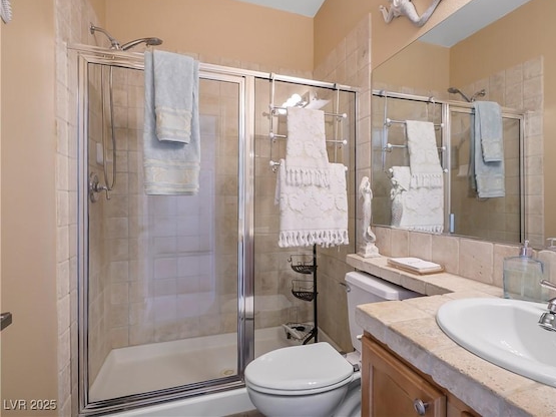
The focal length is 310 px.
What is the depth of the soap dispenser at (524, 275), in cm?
88.4
